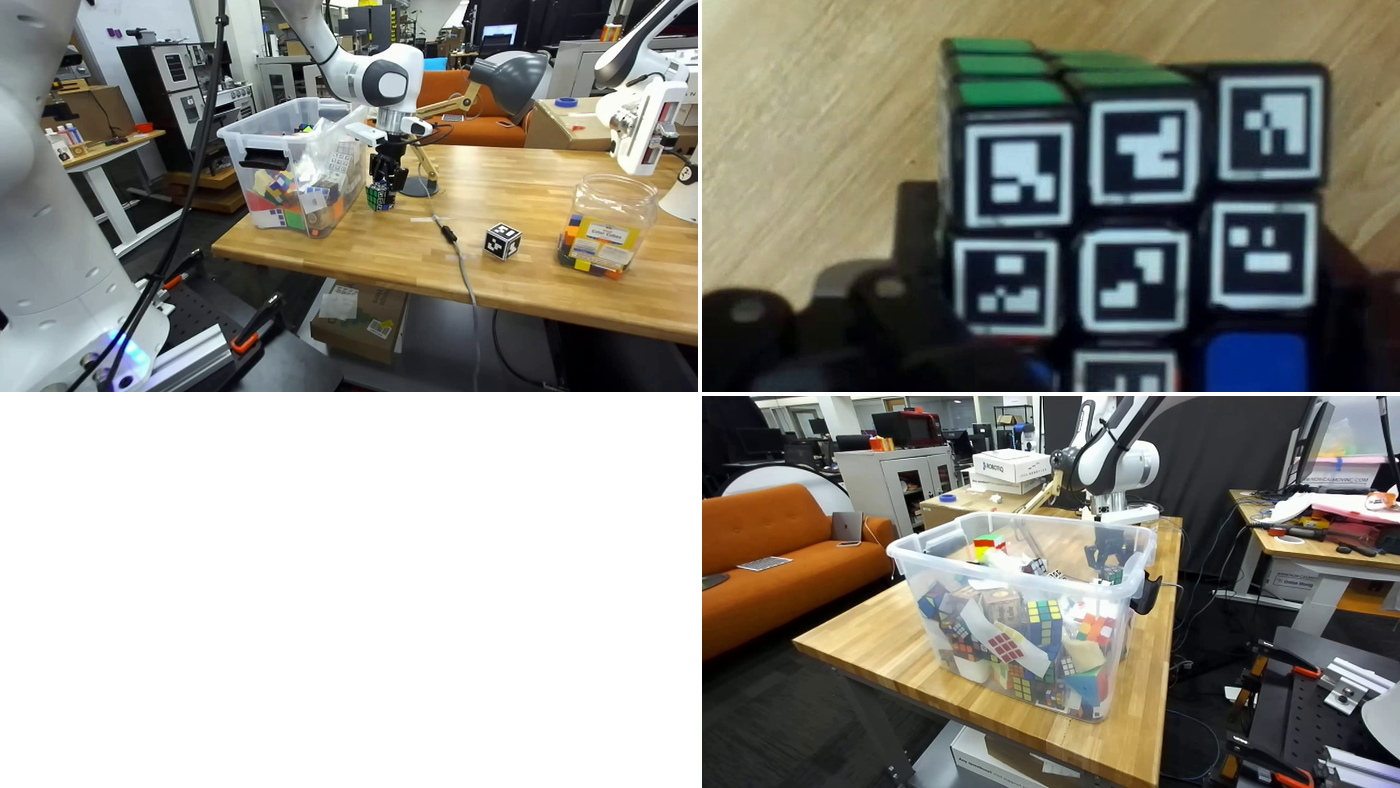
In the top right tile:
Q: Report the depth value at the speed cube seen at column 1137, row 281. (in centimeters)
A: It's roughly 14.0 cm from the lens.
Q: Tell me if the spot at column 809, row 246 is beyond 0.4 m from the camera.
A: nope
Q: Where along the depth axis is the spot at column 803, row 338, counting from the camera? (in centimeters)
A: Maybe 11.7 cm.
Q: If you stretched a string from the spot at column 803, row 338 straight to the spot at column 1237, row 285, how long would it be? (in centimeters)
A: My estimate is 6.5 cm.
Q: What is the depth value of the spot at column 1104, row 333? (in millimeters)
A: The spot at column 1104, row 333 sits about 141 mm away.
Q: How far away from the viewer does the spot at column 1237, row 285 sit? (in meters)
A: Around 0.141 m.
